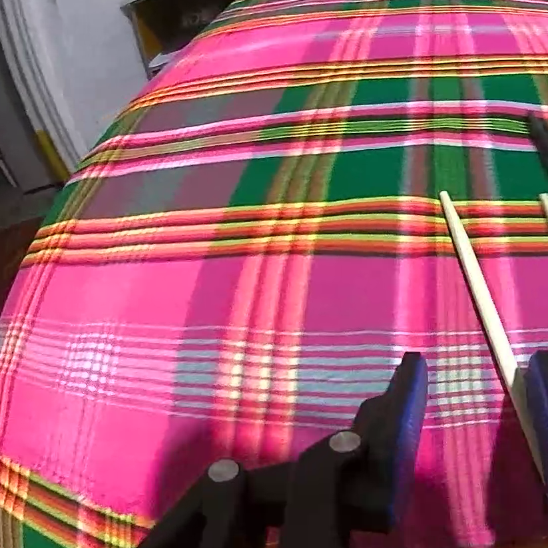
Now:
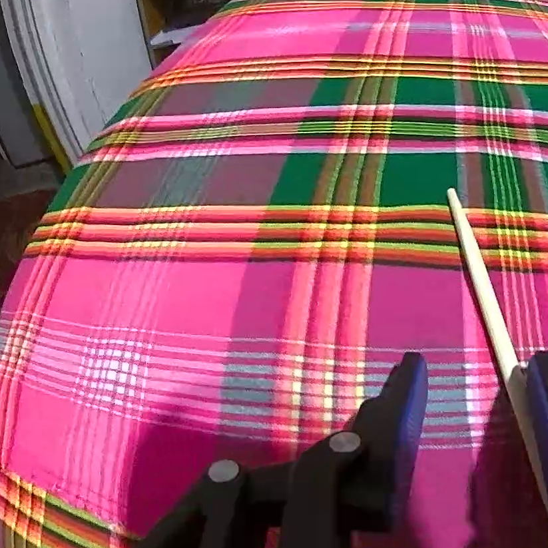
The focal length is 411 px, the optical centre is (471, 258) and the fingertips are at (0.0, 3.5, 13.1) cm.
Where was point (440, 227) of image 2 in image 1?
[382, 217]
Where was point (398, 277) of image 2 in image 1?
[338, 266]
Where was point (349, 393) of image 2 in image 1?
[283, 376]
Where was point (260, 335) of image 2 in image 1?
[208, 323]
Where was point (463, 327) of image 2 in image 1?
[395, 311]
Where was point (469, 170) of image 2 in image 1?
[416, 162]
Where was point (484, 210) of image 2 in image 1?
[427, 198]
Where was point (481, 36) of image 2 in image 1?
[446, 34]
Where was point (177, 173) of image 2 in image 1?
[152, 184]
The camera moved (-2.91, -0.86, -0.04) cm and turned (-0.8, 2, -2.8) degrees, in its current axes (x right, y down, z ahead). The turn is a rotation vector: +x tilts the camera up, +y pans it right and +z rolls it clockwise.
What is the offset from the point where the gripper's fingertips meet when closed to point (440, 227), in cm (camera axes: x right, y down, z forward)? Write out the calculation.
Match in image 1: (382, 217)
Lens distortion: small
With the camera's turn undone = (382, 217) rotated by (0.8, -2, 2.8) degrees = (369, 206)
Disparity in x = 369 − 440 = -71 px
Pixels from centre = 369 − 471 = -102 px
Depth = (focal length × move right − pixels from centre × move ahead) ÷ disparity = (411 × (-2.91) − (-102) × (-0.04)) ÷ (-71) = (-1196.01 − 4.08) ÷ (-71) = -1200.09 ÷ (-71) = 16.9 cm
Right of the camera = (x − centre x) × depth ÷ focal length = (440 − 471) × 16.9 ÷ 411 = -1.3 cm
Down from the camera = (y − centre y) × depth ÷ focal length = (227 − 258) × 16.9 ÷ 411 = -1.3 cm
From the fingertips = (right, down, depth) − fingertips = (-1.3, -1.3, 16.9) − (0.0, 3.5, 13.1) = (-1.3, -4.8, 3.8) cm
Between the fingers? no
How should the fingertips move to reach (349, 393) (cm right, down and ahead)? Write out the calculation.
Match in image 1: (283, 376)
Lens distortion: too large to triangulate
Estimated depth ≈ 11.7 cm
Right of the camera ≈ -3.8 cm
Down from the camera ≈ 4.1 cm
From the fingertips = (right, down, depth) − fingertips = (-3.8, 4.1, 11.7) − (0.0, 3.5, 13.1) = (-3.8, 0.6, -1.4) cm
Between the fingers? maybe
